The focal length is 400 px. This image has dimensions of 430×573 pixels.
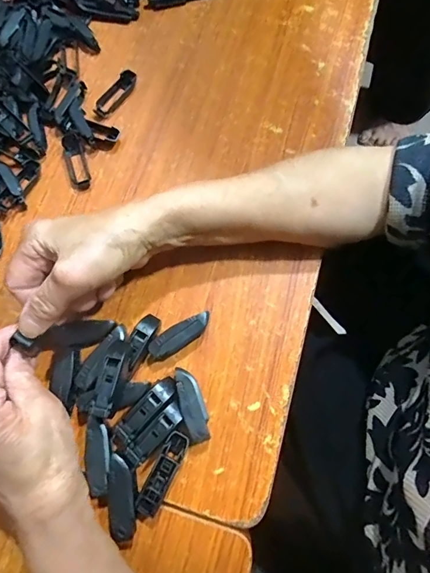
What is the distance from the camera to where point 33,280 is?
0.968 ft

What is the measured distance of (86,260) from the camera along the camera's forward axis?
0.266 metres

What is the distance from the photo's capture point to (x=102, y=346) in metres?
0.324

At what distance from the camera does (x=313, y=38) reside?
40.3 cm

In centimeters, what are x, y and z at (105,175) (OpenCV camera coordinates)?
(-10.5, -10.7, 37.7)

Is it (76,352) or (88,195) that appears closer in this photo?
(76,352)

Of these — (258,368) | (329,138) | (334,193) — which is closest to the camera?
(334,193)

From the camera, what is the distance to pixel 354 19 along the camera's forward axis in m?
0.403

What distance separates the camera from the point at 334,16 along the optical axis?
1.330ft

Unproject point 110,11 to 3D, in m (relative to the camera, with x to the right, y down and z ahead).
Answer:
(-0.115, -0.302, 0.415)

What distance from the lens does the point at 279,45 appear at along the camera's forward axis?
0.400m

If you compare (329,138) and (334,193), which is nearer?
(334,193)

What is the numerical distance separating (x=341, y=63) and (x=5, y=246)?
37.5 centimetres

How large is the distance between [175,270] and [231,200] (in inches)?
3.38

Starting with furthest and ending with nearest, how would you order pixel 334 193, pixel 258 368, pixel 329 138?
pixel 329 138 → pixel 258 368 → pixel 334 193

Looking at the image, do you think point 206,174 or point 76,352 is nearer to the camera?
point 76,352

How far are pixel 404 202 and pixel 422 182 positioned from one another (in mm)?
18

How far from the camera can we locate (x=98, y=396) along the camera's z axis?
0.979 ft

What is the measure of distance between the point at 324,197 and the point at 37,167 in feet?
0.873

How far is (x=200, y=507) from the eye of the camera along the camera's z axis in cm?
31.0

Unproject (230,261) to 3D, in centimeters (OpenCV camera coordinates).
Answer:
(1.3, -2.2, 34.7)

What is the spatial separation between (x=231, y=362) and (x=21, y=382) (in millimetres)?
155

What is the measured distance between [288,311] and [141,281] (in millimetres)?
127
